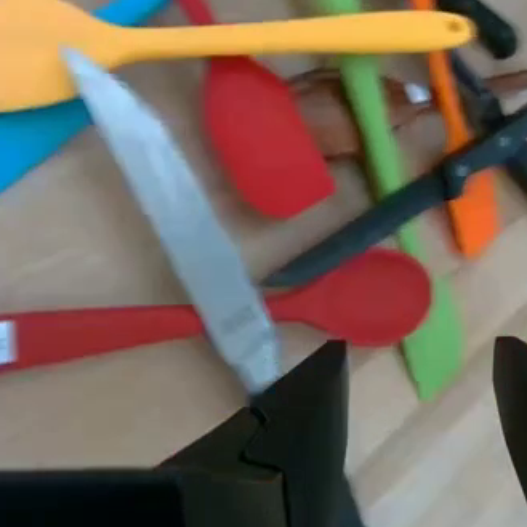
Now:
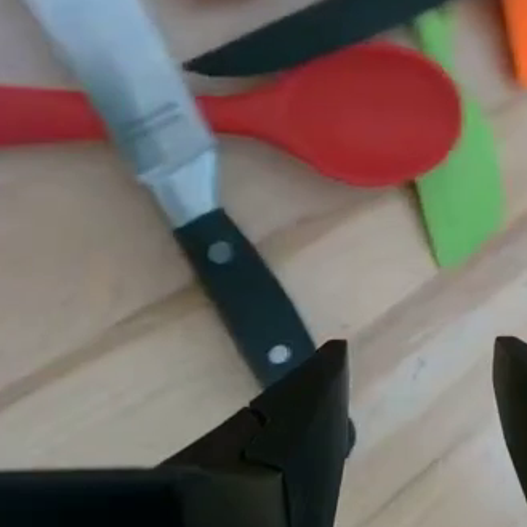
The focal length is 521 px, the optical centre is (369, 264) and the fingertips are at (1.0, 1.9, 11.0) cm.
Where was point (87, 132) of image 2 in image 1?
[191, 331]
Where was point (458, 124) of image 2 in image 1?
[430, 296]
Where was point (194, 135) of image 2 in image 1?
[263, 326]
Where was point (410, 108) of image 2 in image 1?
[398, 289]
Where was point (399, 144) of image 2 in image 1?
[392, 315]
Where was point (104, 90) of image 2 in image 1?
[207, 301]
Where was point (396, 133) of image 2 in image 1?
[390, 308]
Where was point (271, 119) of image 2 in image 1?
[311, 308]
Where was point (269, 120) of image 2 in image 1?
[310, 309]
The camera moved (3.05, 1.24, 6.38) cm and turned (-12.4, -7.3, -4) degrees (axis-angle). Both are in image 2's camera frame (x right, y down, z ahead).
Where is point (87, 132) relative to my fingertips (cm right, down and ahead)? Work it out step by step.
Same point in image 1: (191, 331)
Lens distortion: small
Without the rotation = (191, 331) rotated by (12.4, 7.3, 4) degrees = (263, 207)
Shift in x = 263 − 87 = 176 px
Pixels from centre = 263 − 369 = -106 px
Depth = (focal length × move right − pixels from centre × move ahead) ÷ shift = (521 × 3.05 − (-106) × 6.38) ÷ 176 = (1589.05 − (-676.28)) ÷ 176 = 2265.33 ÷ 176 = 12.9 cm
Right of the camera = (x − centre x) × depth ÷ focal length = (87 − 369) × 12.9 ÷ 521 = -7.0 cm
Down from the camera = (y − centre y) × depth ÷ focal length = (132 − 264) × 12.9 ÷ 521 = -3.3 cm
Offset = (right, down, depth) − fingertips = (-7.0, -3.3, 12.9) − (1.0, 1.9, 11.0) = (-8.0, -5.2, 1.9) cm
Is that point where the fingertips would close? no
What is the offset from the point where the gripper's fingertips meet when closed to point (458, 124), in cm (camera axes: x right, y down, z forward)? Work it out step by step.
Same point in image 1: (430, 296)
Lens distortion: small
Without the rotation = (430, 296) rotated by (12.4, 7.3, 4) degrees = (501, 189)
Shift in y = 189 − 124 = 65 px
Pixels from centre = 189 − 264 = -75 px
Depth = (focal length × move down − pixels from centre × move ahead) ÷ shift = (521 × 1.24 − (-75) × 6.38) ÷ 65 = (646.04 − (-478.5)) ÷ 65 = 1124.54 ÷ 65 = 17.3 cm
Right of the camera = (x − centre x) × depth ÷ focal length = (458 − 369) × 17.3 ÷ 521 = 3.0 cm
Down from the camera = (y − centre y) × depth ÷ focal length = (124 − 264) × 17.3 ÷ 521 = -4.6 cm
Offset = (right, down, depth) − fingertips = (3.0, -4.6, 17.3) − (1.0, 1.9, 11.0) = (2.0, -6.5, 6.3) cm
Is that point where the fingertips would close? no
